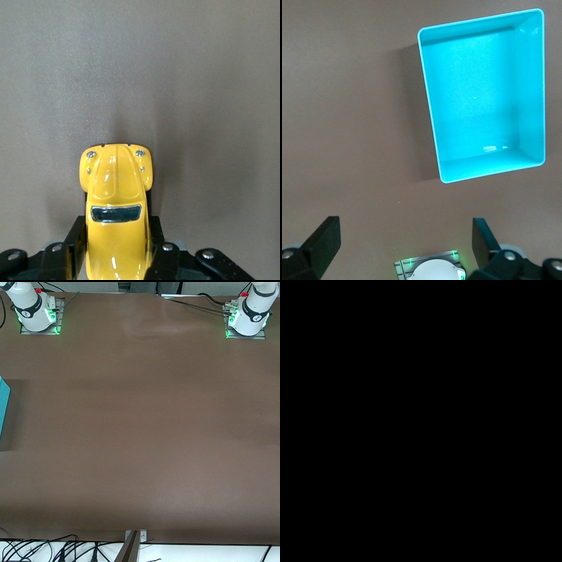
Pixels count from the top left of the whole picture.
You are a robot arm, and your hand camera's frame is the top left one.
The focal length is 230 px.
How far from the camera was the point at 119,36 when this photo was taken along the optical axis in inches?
5.86

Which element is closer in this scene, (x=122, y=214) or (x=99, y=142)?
(x=122, y=214)

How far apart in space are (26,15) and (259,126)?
0.569ft

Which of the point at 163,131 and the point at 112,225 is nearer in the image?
the point at 112,225

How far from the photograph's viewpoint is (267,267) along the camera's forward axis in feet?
0.560

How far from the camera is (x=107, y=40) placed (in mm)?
149

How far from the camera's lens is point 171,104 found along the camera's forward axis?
155 mm

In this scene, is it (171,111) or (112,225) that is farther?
(171,111)

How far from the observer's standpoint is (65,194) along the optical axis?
0.159 meters

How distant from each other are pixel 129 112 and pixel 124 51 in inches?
1.58

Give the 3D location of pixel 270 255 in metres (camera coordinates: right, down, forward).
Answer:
(0.097, 0.087, 0.170)

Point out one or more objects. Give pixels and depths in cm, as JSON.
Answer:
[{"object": "yellow beetle car", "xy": [116, 215], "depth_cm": 13.1}]

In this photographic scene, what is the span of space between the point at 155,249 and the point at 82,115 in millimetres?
95

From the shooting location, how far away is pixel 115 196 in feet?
0.435

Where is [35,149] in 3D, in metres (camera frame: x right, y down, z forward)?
(-0.073, 0.006, 0.155)

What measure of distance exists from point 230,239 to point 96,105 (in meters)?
0.138

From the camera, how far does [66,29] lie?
0.147 m

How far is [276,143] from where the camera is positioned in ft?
0.527
